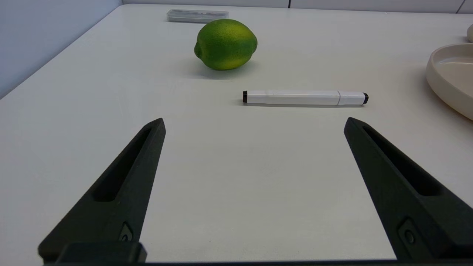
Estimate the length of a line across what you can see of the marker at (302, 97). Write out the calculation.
Physical span ≈ 15.1 cm
Edges: (242, 97), (368, 98)
Apparent span = √((368 − 242)² + (98 − 97)²) = 126 px
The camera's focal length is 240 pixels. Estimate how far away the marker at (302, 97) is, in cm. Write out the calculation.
Distance = focal length × physical span / apparent span = 240 × 15.1 / 126 = 28.8 cm
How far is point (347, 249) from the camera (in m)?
0.166
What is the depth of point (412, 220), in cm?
7.3
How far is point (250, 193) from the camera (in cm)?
19.9
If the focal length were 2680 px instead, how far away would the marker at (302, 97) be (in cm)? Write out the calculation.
Distance = focal length × physical span / apparent span = 2680 × 15.1 / 126 = 321.2 cm
